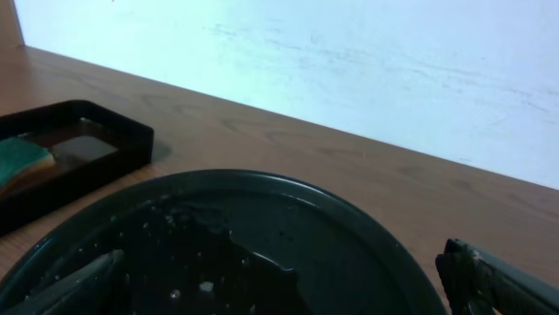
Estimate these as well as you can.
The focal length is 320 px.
**Question:** How far back from the lens is point (406,207)? Roughly is fine.
**Answer:** 43 centimeters

**Question:** Point (293,1) and point (406,207): distance? Roughly is fine.
**Answer:** 39 centimeters

**Question:** Estimate depth: point (167,295). Roughly is fine.
**Answer:** 27 centimeters

